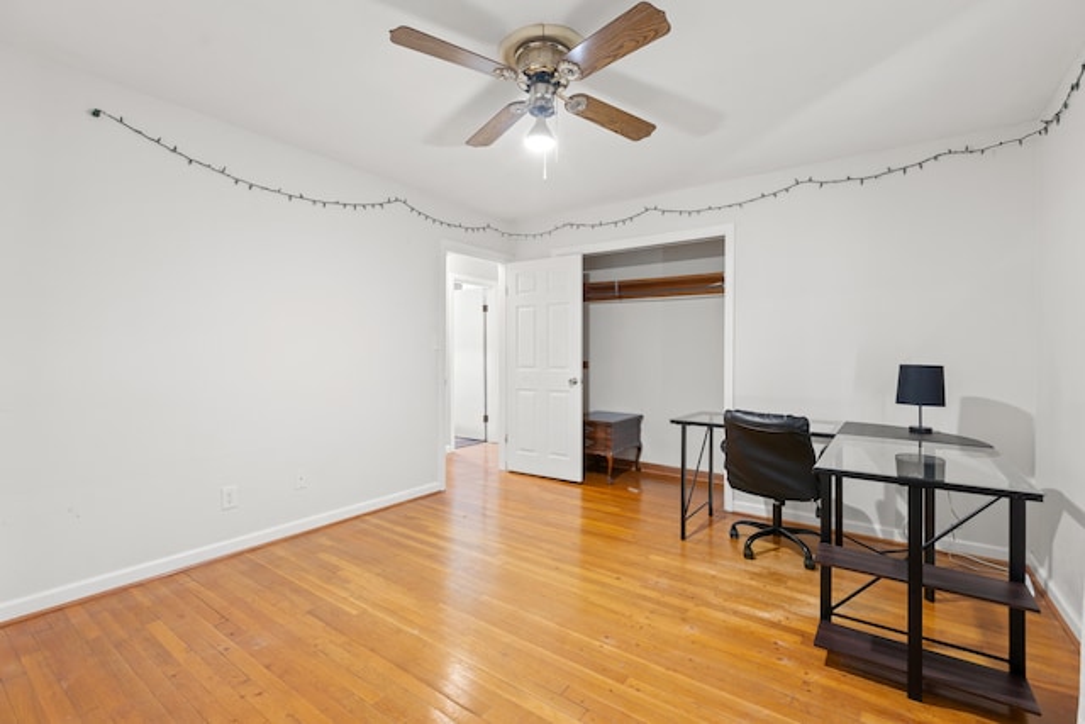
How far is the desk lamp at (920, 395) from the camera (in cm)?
270.7
